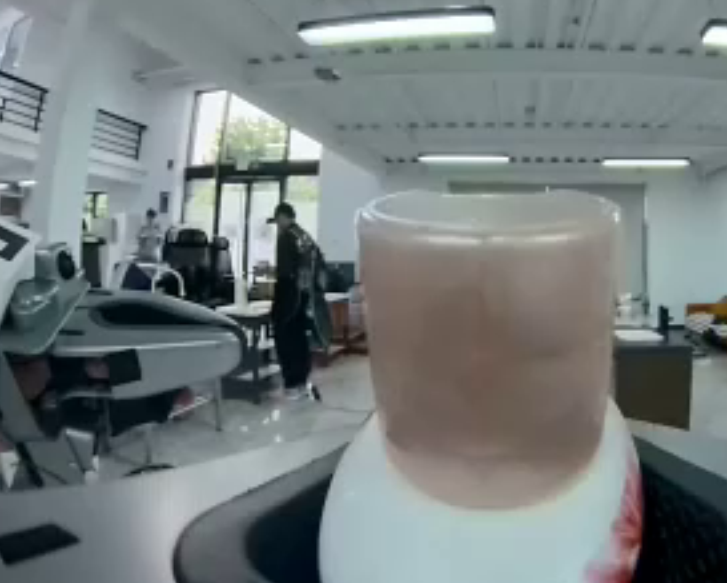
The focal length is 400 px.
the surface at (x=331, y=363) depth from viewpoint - 487cm.
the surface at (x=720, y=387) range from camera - 275cm.
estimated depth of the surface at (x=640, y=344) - 195cm.
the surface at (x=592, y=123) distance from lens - 378cm.
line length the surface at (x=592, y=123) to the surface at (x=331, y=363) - 412cm.
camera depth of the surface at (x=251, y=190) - 757cm.
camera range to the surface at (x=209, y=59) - 278cm.
